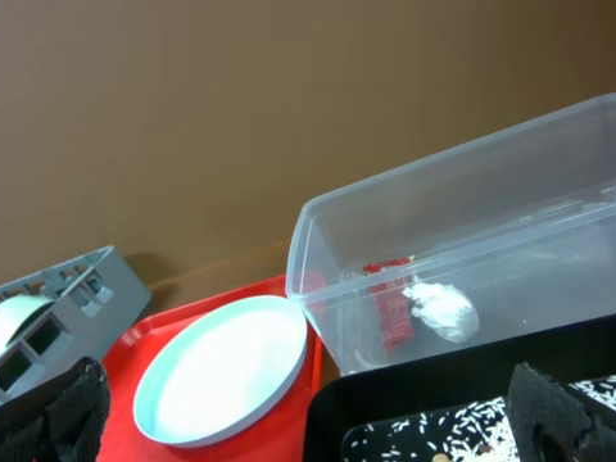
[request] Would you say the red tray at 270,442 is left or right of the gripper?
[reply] left
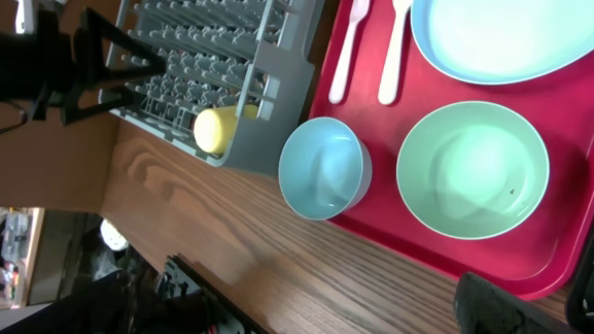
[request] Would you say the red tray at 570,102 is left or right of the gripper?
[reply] right
